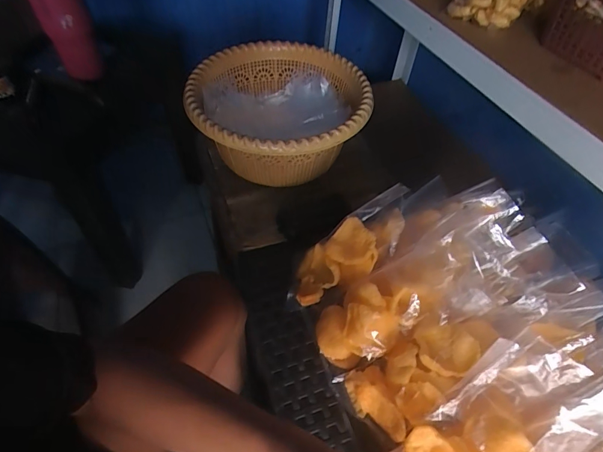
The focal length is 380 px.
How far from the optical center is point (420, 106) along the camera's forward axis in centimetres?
128.4

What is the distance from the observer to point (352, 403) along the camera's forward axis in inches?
15.93

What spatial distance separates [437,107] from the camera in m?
1.257

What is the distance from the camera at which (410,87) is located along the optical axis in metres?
1.245

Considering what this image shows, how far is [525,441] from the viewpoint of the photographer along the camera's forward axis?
28.7cm

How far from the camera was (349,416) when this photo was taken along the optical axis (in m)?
0.401

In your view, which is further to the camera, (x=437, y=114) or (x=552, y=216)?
(x=437, y=114)

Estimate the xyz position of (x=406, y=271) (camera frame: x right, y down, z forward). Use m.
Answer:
(0.109, 0.048, 0.398)

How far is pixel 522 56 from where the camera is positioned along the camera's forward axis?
0.617 meters

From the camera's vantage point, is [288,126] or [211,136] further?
[288,126]

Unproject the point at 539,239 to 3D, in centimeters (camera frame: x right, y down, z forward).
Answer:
(24.9, 1.4, 40.2)

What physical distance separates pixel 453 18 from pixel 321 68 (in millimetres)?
241

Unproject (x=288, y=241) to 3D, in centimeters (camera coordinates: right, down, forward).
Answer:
(-1.9, 2.3, 54.4)

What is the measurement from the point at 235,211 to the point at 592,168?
475 millimetres

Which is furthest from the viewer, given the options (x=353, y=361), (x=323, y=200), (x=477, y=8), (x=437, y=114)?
(x=437, y=114)

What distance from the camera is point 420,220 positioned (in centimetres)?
45.5

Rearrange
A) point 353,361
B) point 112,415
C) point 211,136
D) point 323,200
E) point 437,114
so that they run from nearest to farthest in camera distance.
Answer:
point 112,415 → point 353,361 → point 211,136 → point 323,200 → point 437,114

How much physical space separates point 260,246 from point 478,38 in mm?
510

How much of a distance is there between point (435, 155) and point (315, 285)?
1.063m

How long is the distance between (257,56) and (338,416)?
0.541 meters

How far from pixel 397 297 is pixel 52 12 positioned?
0.733 m

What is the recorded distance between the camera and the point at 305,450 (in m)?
0.248

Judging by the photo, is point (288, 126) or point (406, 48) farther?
point (406, 48)
